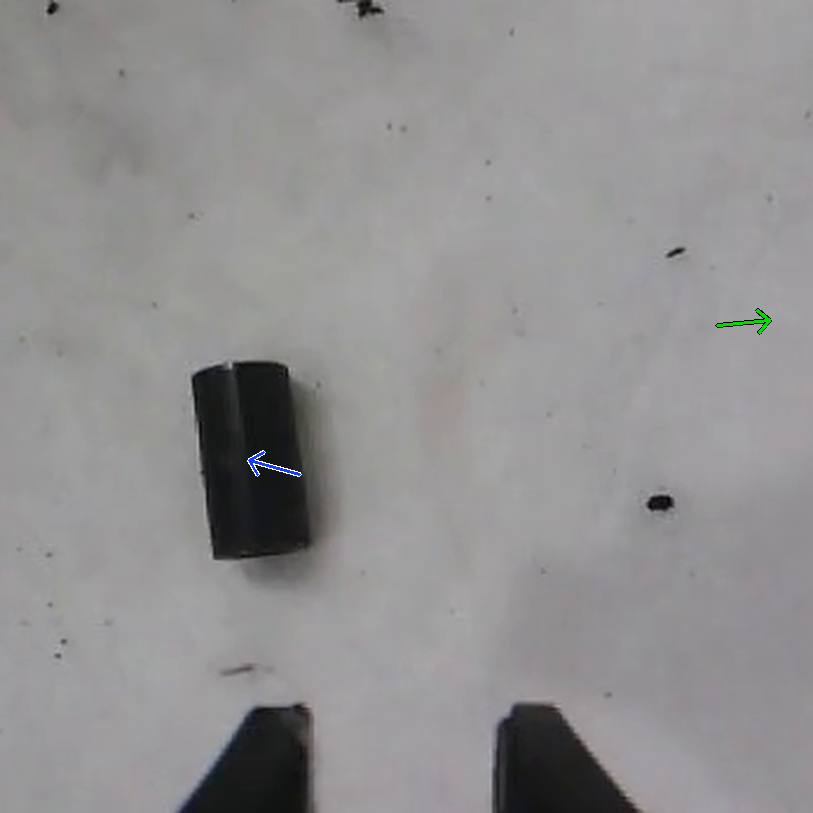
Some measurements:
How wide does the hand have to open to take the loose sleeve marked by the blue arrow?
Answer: 1.7cm.
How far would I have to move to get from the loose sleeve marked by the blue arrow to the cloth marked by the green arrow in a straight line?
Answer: 9.6cm.
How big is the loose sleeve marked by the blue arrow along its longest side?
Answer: 3.5cm.
